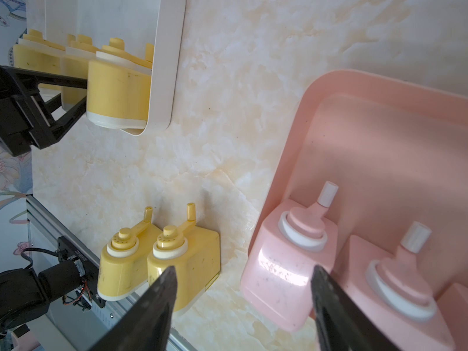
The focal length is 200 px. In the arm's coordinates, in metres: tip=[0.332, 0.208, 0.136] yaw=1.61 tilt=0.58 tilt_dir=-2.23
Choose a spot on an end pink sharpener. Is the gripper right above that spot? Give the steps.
End pink sharpener: at (297, 235)
Where the gripper would land: (274, 241)
Offset right in the image ≈ 0.015 m
Offset up in the image ≈ 0.004 m
Image right, in the arm's axes = (cos(yaw), sin(yaw)) = (cos(1.61), sin(1.61)) = (-0.039, 0.999)
Image up, in the arm's axes = (-sin(yaw), cos(yaw)) = (-0.999, -0.039)
Move = offset right × image right + offset up × image up = 0.015 × (-0.039, 0.999) + 0.004 × (-0.999, -0.039) = (-0.005, 0.015) m
Goal = tip + move = (0.332, 0.208) + (-0.005, 0.015) = (0.327, 0.223) m
Length of the move = √((-0.005)² + 0.015²) = 0.016 m
Lined up (within 0.02 m)? 0.016 < 0.02, so yes
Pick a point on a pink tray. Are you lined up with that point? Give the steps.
Pink tray: at (424, 154)
Where the gripper would land: (274, 241)
Offset right in the image ≈ 0.096 m
Offset up in the image ≈ 0.056 m
Image right, in the arm's axes = (cos(yaw), sin(yaw)) = (cos(1.61), sin(1.61)) = (-0.039, 0.999)
Image up, in the arm's axes = (-sin(yaw), cos(yaw)) = (-0.999, -0.039)
Move = offset right × image right + offset up × image up = 0.096 × (-0.039, 0.999) + 0.056 × (-0.999, -0.039) = (-0.060, 0.094) m
Goal = tip + move = (0.332, 0.208) + (-0.060, 0.094) = (0.272, 0.302) m
Length of the move = √((-0.060)² + 0.094²) = 0.112 m
Lined up (within 0.02 m)? 0.112 ≥ 0.02, so no
